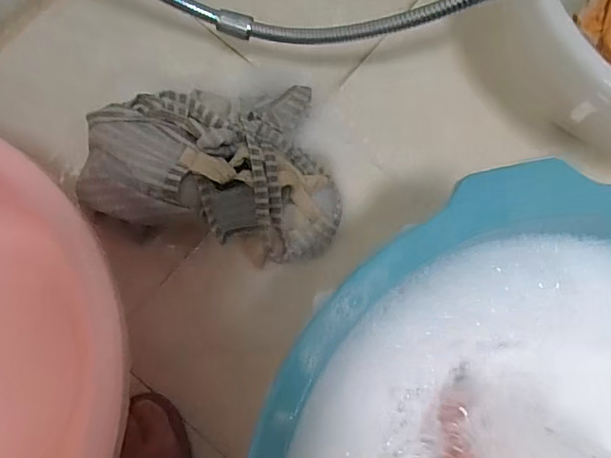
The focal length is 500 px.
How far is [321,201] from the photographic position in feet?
1.544

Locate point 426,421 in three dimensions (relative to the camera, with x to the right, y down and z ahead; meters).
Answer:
(0.072, 0.114, 0.295)

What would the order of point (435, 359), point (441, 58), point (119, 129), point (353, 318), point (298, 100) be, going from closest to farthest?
point (353, 318) → point (435, 359) → point (119, 129) → point (298, 100) → point (441, 58)

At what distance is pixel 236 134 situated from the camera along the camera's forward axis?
1.404ft

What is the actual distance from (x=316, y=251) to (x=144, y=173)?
168 mm

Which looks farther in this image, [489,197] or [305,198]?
[305,198]

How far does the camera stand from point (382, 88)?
20.18 inches

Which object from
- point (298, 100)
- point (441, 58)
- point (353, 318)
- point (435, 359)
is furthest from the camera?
point (441, 58)

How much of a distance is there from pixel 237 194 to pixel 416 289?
0.198m

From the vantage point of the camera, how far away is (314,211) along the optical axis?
47.3cm

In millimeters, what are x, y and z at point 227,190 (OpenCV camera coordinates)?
(-67, -33, 431)

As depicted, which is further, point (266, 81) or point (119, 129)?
point (266, 81)

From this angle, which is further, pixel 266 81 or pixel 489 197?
pixel 266 81

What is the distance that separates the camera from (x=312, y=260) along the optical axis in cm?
46.7

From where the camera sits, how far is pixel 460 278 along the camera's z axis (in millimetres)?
303

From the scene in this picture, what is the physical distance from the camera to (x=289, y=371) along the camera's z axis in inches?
10.57

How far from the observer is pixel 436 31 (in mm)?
522

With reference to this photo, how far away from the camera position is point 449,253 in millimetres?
299

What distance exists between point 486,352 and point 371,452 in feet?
0.302

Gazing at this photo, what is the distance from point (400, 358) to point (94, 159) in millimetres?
297

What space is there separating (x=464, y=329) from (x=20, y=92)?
409 millimetres

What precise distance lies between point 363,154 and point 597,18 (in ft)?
0.783

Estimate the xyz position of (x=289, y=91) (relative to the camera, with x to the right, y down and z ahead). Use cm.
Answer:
(-1.6, -13.1, 47.6)
